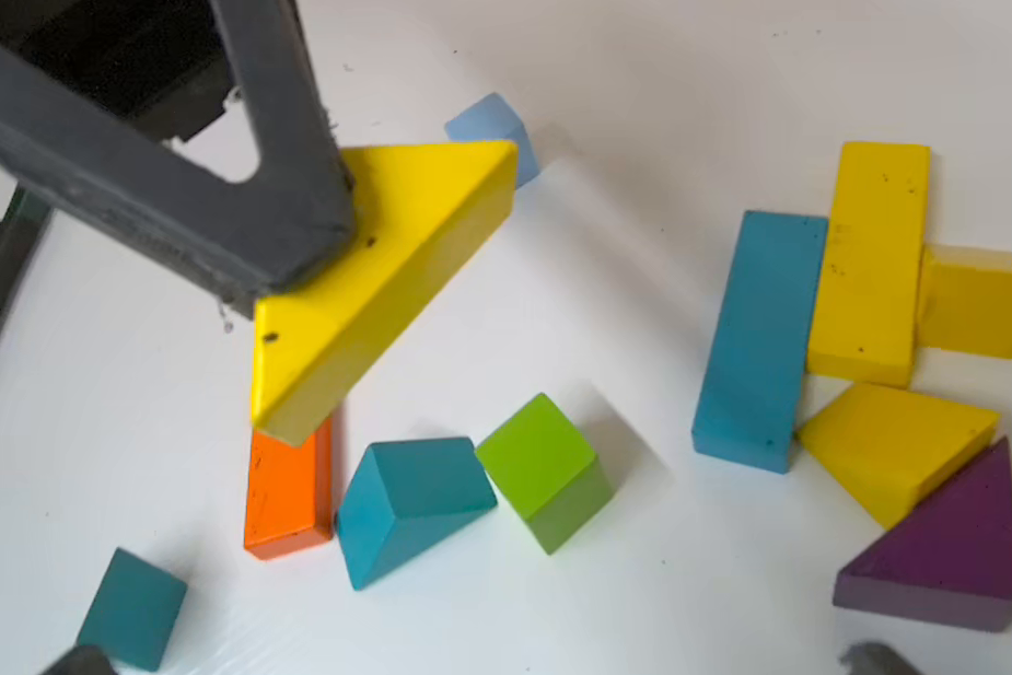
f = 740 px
Prompt: In this image, is the lime-green cube at pixel <542, 457> narrower than 1 in? Write 1 for yes and 0 for no.
Response: 0

